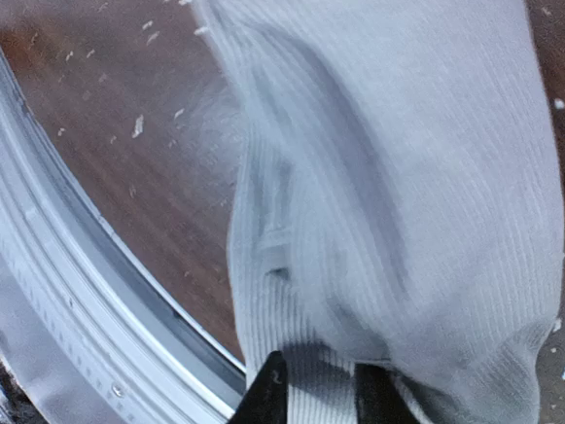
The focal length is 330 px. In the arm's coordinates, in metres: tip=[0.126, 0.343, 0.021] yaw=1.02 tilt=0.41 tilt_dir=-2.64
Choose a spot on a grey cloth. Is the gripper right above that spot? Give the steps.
Grey cloth: at (396, 238)
Spot straight below the gripper: (320, 365)
Offset right in the picture ≈ 0.021 m
Offset up in the picture ≈ 0.047 m
Picture right, in the arm's axes = (cos(yaw), sin(yaw)) = (cos(1.02), sin(1.02)) = (0.523, 0.852)
Picture up, in the arm's axes = (-sin(yaw), cos(yaw)) = (-0.852, 0.523)
Move = offset right * picture right + offset up * picture up = 0.021 * (0.523, 0.852) + 0.047 * (-0.852, 0.523) = (-0.029, 0.042) m
New position = tip + move = (0.126, 0.343) + (-0.029, 0.042) = (0.097, 0.385) m
Length of the move = sqrt((-0.029)^2 + 0.042^2) = 0.051 m
Lined up (within 0.02 m)? 0.051 >= 0.02, so no
